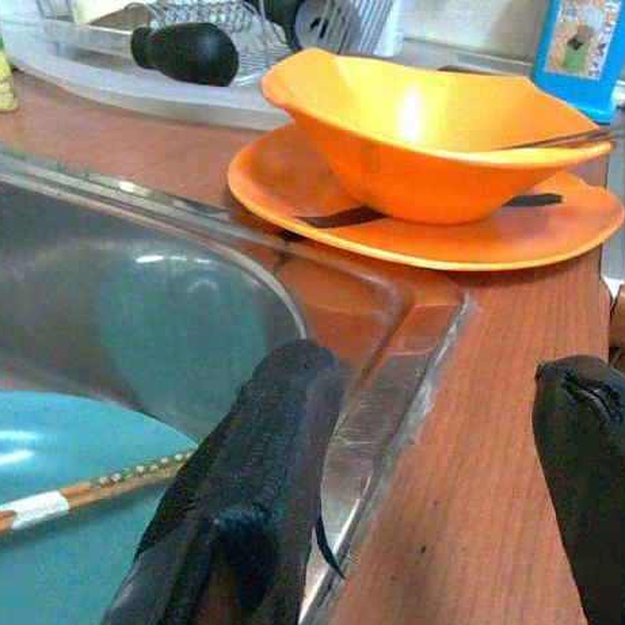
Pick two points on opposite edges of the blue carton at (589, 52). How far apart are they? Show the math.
Real span ≈ 8.9 cm
Opposite edges: (541, 39), (624, 62)
Apparent span = √((624 - 541)² + (62 - 39)²) = 86 px
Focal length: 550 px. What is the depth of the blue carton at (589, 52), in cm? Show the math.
Distance from the camera = focal length × real span / apparent span = 550 × 8.9 / 86 = 56.9 cm
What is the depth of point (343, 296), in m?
0.24
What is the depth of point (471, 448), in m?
0.18
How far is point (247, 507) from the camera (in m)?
0.06
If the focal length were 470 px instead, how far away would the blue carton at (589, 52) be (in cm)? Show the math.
Distance from the camera = focal length × real span / apparent span = 470 × 8.9 / 86 = 48.6 cm
